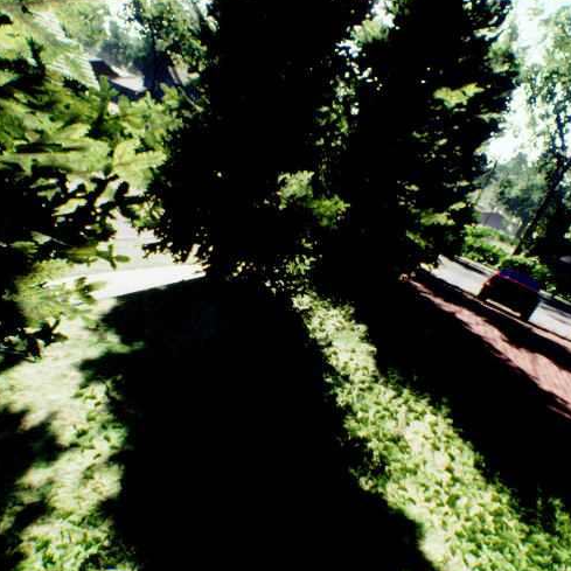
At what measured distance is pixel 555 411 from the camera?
6.11m

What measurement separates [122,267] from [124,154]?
6903mm

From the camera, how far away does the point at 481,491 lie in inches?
164

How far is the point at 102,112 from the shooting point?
3.98 m

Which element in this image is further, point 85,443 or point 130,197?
point 85,443

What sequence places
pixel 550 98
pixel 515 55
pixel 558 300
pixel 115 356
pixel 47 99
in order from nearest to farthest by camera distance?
pixel 47 99 < pixel 115 356 < pixel 515 55 < pixel 558 300 < pixel 550 98

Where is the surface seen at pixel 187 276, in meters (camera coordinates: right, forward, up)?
(-2.70, 10.46, 0.23)

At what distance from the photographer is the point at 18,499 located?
3064 mm

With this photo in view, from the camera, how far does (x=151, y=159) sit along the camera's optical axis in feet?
11.1

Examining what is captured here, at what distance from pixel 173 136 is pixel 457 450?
6227mm

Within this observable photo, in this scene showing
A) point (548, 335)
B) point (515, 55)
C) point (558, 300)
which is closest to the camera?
point (548, 335)

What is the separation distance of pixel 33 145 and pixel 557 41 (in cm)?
4094

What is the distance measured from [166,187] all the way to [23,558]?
18.1 feet

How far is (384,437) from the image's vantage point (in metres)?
4.70

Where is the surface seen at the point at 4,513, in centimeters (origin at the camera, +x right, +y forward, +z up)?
(-223, 294, -181)

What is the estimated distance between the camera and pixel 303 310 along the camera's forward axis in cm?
790

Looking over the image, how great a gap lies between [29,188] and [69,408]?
2343 mm

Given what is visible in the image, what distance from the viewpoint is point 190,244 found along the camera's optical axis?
6704mm

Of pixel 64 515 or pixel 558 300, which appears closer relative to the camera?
pixel 64 515

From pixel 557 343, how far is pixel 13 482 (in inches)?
486

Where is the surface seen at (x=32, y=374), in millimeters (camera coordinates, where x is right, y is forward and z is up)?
(-2934, 4373, -1044)

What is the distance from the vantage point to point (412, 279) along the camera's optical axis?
12.8 metres
